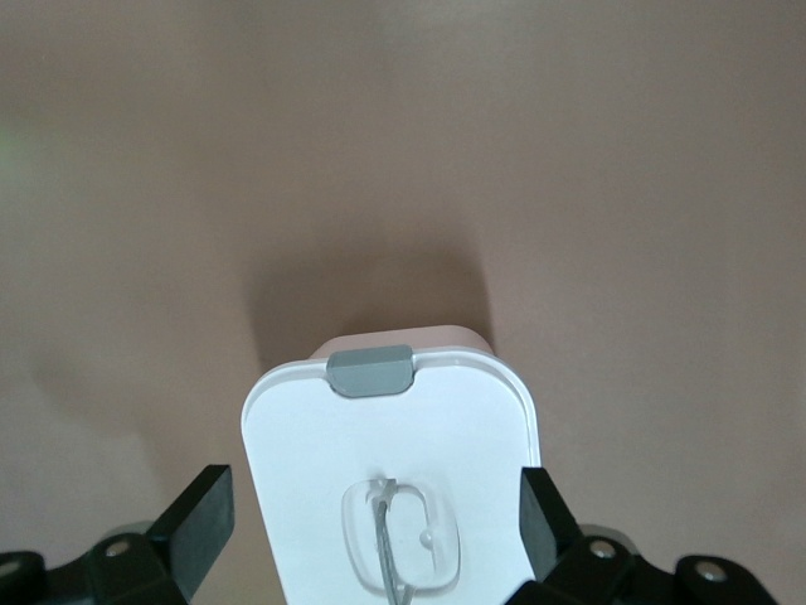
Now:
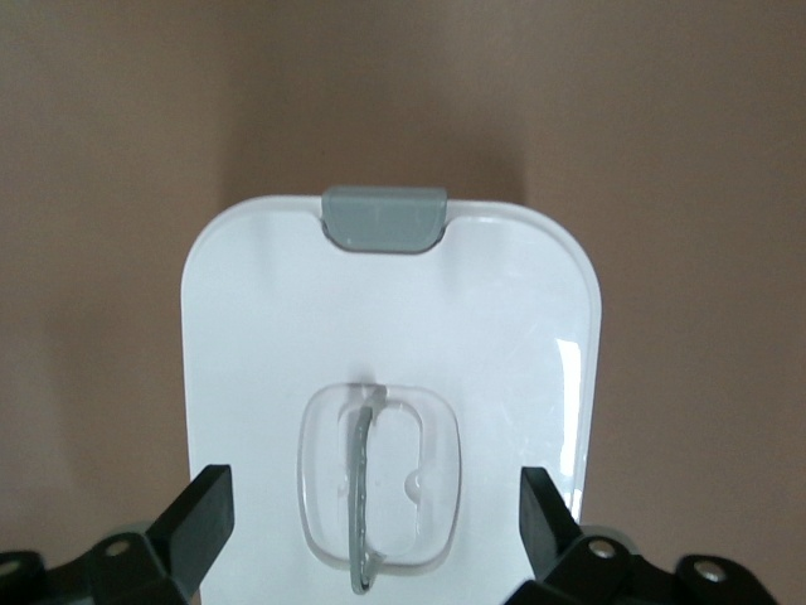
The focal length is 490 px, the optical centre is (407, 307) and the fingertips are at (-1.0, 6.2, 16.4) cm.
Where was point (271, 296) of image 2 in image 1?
[304, 432]
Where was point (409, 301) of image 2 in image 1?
[399, 424]
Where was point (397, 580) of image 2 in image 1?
[426, 600]
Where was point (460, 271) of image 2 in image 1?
[430, 401]
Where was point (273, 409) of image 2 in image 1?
[320, 501]
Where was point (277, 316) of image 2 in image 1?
[311, 444]
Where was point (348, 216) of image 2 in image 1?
[346, 377]
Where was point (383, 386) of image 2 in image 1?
[392, 479]
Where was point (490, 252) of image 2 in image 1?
[448, 387]
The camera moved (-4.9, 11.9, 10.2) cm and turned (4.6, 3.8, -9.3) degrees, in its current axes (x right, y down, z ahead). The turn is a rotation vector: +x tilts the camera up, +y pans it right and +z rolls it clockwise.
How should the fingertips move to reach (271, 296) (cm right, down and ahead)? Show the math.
Match in image 1: (304, 432)
Lens distortion: small
With the camera's turn undone = (304, 432) rotated by (-4.6, -3.8, 9.3) degrees = (244, 455)
Disparity in y = 455 - 296 = 159 px
Pixels from centre = 455 - 307 = 148 px
Depth = (focal length * move down - pixels from centre * move ahead) / disparity = (490 * 11.9 - 148 * 10.2) / 159 = (5831 - 1509.6) / 159 = 4321.4 / 159 = 27.2 cm
Right of the camera = (x - centre x) * depth / focal length = (271 - 407) * 27.2 / 490 = -7.5 cm
Down from the camera = (y - centre y) * depth / focal length = (296 - 307) * 27.2 / 490 = -0.6 cm
From the fingertips = (right, down, depth) - fingertips = (-7.5, -0.6, 27.2) - (-1.0, 6.2, 16.4) = (-6.5, -6.8, 10.8) cm
Is that point where the fingertips would close? no
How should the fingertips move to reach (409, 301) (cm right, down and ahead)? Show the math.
Match in image 1: (399, 424)
Lens distortion: small
With the camera's turn undone = (399, 424) rotated by (-4.6, -3.8, 9.3) degrees = (343, 461)
Disparity in y = 461 - 301 = 160 px
Pixels from centre = 461 - 307 = 154 px
Depth = (focal length * move down - pixels from centre * move ahead) / disparity = (490 * 11.9 - 154 * 10.2) / 160 = (5831 - 1570.8) / 160 = 4260.2 / 160 = 26.6 cm
Right of the camera = (x - centre x) * depth / focal length = (409 - 407) * 26.6 / 490 = 0.1 cm
Down from the camera = (y - centre y) * depth / focal length = (301 - 307) * 26.6 / 490 = -0.3 cm
From the fingertips = (right, down, depth) - fingertips = (0.1, -0.3, 26.6) - (-1.0, 6.2, 16.4) = (1.1, -6.5, 10.2) cm
Is that point where the fingertips would close? no
